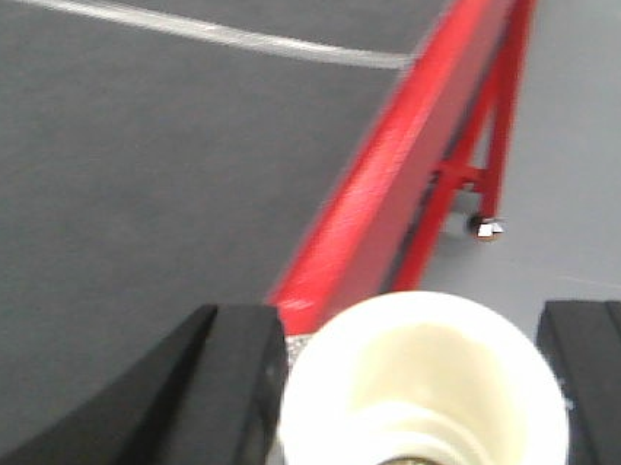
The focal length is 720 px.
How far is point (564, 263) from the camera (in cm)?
200.5
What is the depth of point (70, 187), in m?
0.536
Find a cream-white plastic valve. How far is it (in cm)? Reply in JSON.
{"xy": [423, 385], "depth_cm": 11.1}
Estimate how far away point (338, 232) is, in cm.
50.0
